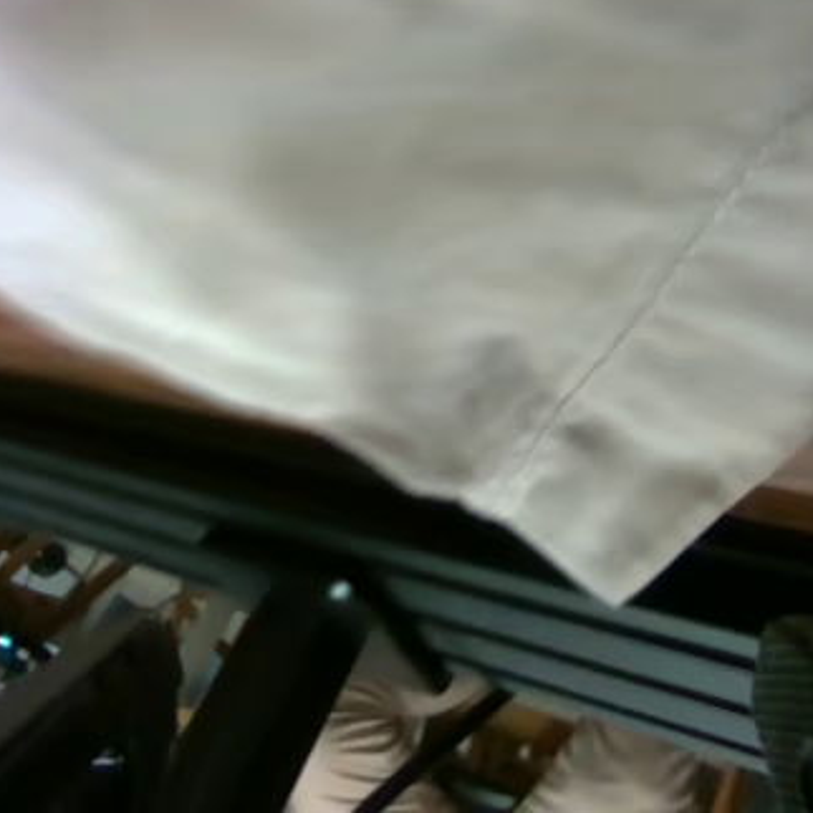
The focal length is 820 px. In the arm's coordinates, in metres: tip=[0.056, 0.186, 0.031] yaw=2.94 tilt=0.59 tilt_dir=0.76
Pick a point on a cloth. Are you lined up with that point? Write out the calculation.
Cloth: at (518, 185)
Spot straight below the gripper: (564, 395)
Offset right in the image ≈ -0.010 m
Offset up in the image ≈ 0.031 m
Image right, in the arm's axes = (cos(yaw), sin(yaw)) = (cos(2.94), sin(2.94)) = (-0.980, 0.200)
Image up, in the arm's axes = (-sin(yaw), cos(yaw)) = (-0.200, -0.980)
Move = offset right × image right + offset up × image up = -0.010 × (-0.980, 0.200) + 0.031 × (-0.200, -0.980) = (0.004, -0.032) m
New position = tip + move = (0.056, 0.186) + (0.004, -0.032) = (0.060, 0.154) m
Distance to move = √(0.004² + (-0.032)²) = 0.032 m
Lined up (within 0.02 m)? 0.032 ≥ 0.02, so no
